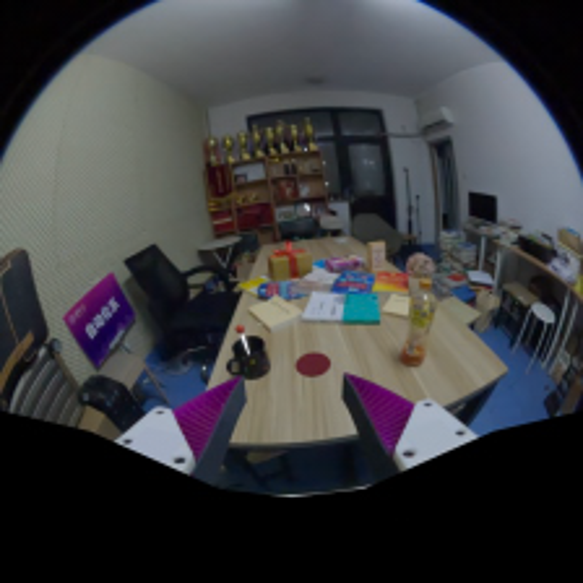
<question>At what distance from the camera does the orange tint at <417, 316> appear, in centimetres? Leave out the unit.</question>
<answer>44.9</answer>
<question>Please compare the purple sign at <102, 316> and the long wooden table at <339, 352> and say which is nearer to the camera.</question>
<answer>long wooden table</answer>
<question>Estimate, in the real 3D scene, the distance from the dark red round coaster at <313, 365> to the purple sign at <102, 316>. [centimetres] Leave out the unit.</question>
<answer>140.1</answer>
